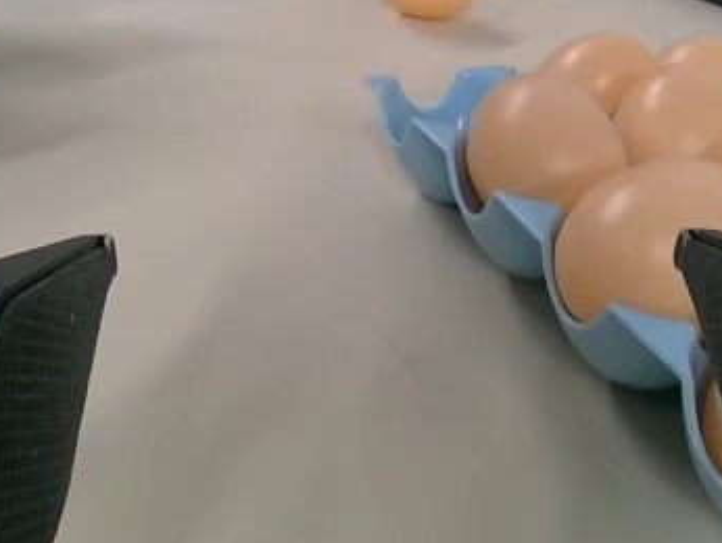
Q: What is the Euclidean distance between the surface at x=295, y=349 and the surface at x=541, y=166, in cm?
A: 7.8 cm.
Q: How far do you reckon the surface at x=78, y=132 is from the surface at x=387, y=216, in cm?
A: 11.2 cm.
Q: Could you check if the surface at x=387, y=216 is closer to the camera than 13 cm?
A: No.
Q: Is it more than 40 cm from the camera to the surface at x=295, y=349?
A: No.
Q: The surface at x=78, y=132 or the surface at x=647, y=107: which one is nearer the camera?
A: The surface at x=647, y=107.
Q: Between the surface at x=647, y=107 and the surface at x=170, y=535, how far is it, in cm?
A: 17.4 cm.
